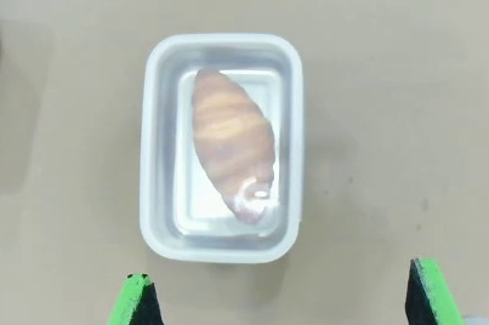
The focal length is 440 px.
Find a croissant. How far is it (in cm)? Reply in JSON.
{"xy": [232, 130], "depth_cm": 37.6}
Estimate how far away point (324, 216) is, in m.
0.416
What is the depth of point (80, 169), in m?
0.419
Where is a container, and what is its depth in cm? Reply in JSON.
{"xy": [189, 221], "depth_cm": 41.6}
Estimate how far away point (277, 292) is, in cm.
41.6
